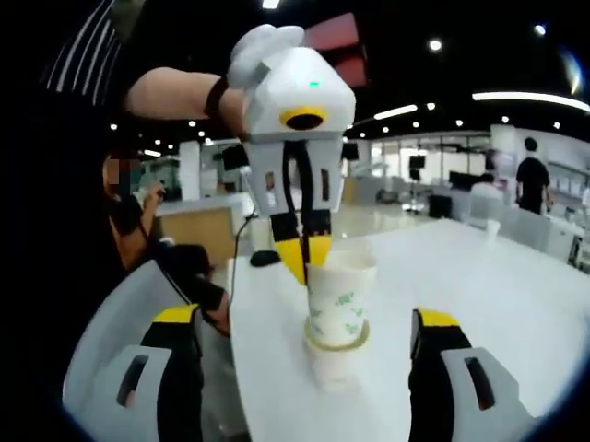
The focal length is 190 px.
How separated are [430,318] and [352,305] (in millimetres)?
80

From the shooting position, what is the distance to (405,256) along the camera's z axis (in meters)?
0.564

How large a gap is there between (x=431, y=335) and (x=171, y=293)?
0.334m

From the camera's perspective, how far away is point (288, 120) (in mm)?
104

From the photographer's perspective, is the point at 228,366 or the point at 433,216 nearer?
the point at 228,366

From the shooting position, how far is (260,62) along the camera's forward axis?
3.33 inches

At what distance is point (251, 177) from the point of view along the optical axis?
0.506 feet

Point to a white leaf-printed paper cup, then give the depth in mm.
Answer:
(340, 299), 152 mm

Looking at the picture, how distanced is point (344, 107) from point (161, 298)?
317 millimetres

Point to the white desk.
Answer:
(479, 276)

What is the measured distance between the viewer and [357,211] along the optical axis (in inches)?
187.42

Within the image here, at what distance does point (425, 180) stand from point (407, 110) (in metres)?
2.172

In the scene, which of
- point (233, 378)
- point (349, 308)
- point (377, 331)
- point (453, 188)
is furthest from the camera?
point (453, 188)

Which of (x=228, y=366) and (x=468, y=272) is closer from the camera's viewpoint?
(x=228, y=366)

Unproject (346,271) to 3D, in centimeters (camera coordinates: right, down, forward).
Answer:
(3.2, 3.7, 14.8)

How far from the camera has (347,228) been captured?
355.5 centimetres

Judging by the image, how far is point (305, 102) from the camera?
9.3cm

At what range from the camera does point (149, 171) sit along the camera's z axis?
430.6 cm

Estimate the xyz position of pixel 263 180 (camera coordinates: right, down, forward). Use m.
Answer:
(-0.034, -0.036, 0.155)
